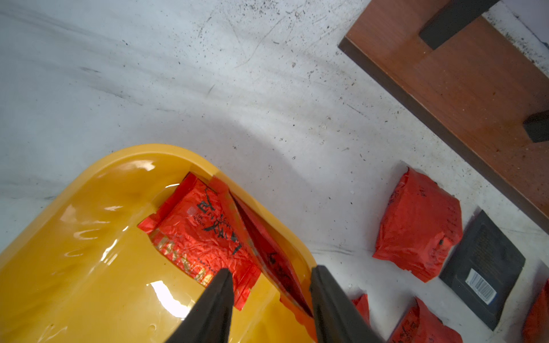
depth of the spot at pixel [97, 25]
[inches] -> 7.0
need distance the spot at pixel [487, 275] to the spot at pixel [261, 287]
[inches] -> 9.5
Next, the distance between the spot at pixel [393, 196] and the spot at pixel [395, 299]. [inches] -> 3.7
Estimate the distance between the camera and the spot at pixel [395, 299]. [inches] -> 7.5
Based on this photo, what's the distance between the spot at pixel [266, 43] and the spot at pixel [305, 95], in inches? -> 2.6
Would you say the spot at pixel [487, 275] or the spot at pixel [261, 287] is farther from the camera? -> spot at pixel [487, 275]
Work out how far the spot at pixel [393, 196] is from the camera's viewpoint. [inches] -> 7.7
Give the depth of the spot at pixel [266, 43] relative to the camera. [inches] -> 8.0
